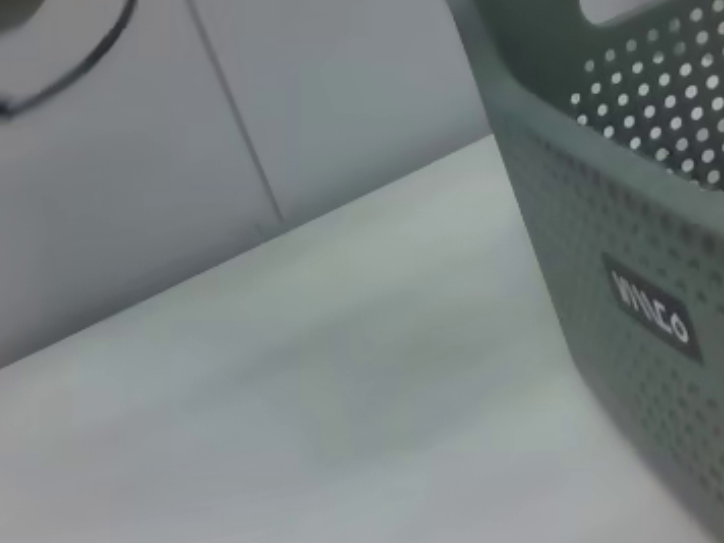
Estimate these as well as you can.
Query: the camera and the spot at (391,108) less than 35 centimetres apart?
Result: no
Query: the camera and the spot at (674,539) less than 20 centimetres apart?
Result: no
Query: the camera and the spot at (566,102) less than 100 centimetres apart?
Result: yes
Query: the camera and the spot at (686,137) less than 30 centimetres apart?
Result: no
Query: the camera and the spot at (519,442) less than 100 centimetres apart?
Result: yes
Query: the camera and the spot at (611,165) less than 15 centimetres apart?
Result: no
